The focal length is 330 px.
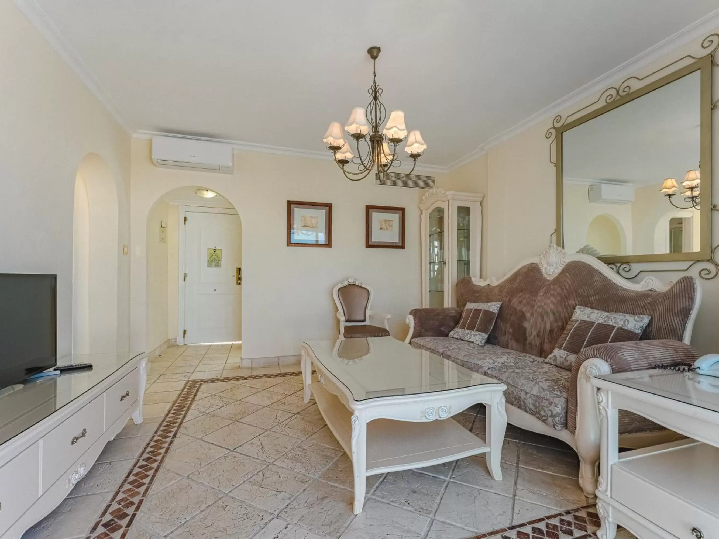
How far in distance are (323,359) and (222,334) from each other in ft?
11.2

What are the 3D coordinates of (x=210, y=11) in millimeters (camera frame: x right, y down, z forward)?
(-833, -1429, 1819)

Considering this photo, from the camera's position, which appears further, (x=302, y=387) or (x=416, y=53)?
(x=302, y=387)

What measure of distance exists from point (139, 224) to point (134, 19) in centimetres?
206

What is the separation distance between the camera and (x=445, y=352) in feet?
8.99

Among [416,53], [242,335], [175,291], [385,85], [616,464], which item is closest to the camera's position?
[616,464]

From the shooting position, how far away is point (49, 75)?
195 cm

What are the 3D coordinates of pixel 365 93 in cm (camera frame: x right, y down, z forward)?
(4, -140, 267)

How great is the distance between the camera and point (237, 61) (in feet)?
7.37

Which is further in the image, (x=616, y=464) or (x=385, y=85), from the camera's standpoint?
(x=385, y=85)

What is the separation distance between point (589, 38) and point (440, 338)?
2.41m

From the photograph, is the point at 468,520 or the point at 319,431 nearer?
the point at 468,520

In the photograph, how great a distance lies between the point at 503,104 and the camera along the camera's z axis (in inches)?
116

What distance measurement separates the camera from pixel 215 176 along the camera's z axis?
3645 millimetres

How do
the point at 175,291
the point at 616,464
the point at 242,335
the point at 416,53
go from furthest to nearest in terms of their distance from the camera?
the point at 175,291 > the point at 242,335 > the point at 416,53 > the point at 616,464

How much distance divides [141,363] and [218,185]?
2145 millimetres

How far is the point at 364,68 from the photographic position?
92.7 inches

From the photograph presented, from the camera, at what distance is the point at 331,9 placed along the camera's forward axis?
1.82 meters

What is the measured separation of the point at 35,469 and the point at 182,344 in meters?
4.01

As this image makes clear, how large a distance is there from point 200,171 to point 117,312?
168 cm

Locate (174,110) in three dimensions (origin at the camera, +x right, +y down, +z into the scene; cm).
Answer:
(-167, -142, 291)

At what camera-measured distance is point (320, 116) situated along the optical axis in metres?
3.07

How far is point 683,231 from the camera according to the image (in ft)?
7.00
